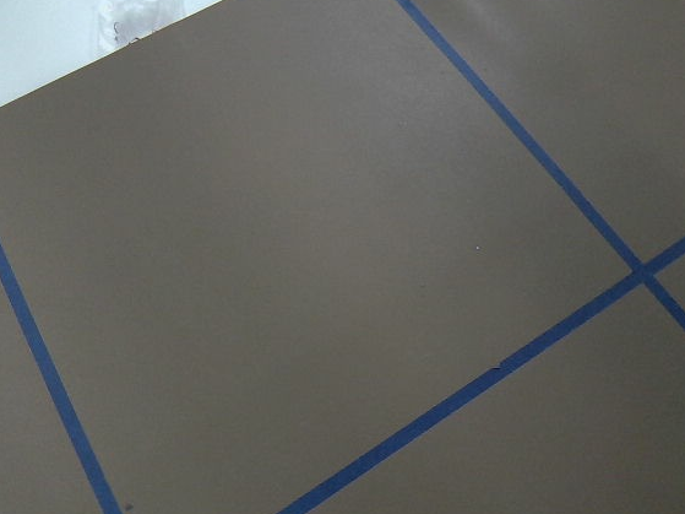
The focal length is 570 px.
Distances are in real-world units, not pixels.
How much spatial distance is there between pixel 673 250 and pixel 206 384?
1.185ft

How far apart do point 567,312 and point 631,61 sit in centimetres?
23.9

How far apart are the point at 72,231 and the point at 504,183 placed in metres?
0.34

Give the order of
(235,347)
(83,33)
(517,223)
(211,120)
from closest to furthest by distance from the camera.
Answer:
1. (235,347)
2. (517,223)
3. (211,120)
4. (83,33)

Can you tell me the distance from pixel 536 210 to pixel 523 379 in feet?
0.44

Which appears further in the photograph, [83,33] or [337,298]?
[83,33]

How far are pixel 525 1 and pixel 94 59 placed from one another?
453 mm

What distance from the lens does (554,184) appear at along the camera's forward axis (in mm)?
455

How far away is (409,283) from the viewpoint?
42.6cm

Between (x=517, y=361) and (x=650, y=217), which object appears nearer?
(x=517, y=361)

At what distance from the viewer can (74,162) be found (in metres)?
0.46

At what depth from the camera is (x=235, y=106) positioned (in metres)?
0.48

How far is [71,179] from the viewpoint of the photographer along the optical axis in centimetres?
45.5

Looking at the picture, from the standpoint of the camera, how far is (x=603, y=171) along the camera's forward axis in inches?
18.11

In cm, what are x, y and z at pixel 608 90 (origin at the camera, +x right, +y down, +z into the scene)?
(22.5, -14.1, 48.7)

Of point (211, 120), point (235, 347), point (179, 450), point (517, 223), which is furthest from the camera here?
point (211, 120)

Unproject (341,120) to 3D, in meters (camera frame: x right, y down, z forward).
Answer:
(-0.001, -0.114, 0.476)

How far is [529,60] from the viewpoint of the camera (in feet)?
1.63

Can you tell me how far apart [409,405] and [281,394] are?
90 millimetres

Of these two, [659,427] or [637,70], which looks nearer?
[659,427]

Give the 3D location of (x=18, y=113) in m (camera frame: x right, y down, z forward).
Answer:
(-0.275, -0.122, 0.476)

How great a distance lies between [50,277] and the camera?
42.5cm

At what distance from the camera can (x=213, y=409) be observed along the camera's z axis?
15.45 inches
